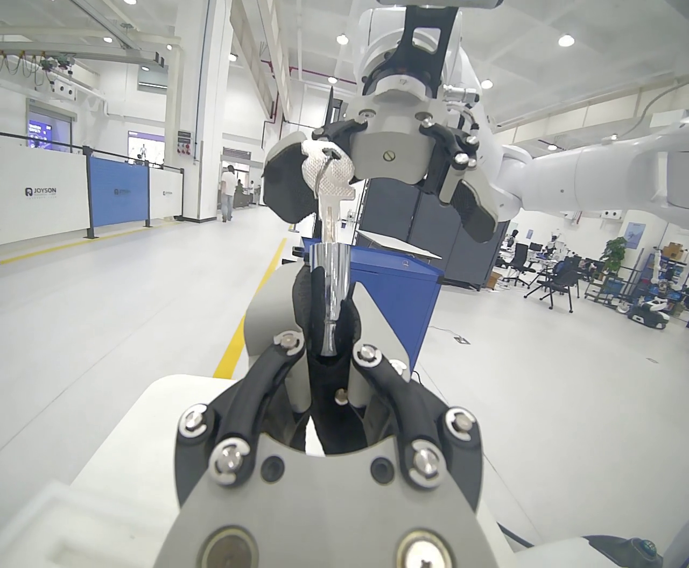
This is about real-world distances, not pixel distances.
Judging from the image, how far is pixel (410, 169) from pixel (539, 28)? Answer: ~20.9 feet
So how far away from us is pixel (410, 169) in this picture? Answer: ~0.6 feet
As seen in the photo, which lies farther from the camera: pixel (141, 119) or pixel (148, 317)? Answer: pixel (141, 119)
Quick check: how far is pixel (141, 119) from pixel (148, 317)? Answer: ~18.6 feet
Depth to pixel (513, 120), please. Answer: ~20.7 feet
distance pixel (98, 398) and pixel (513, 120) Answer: ~30.1 feet
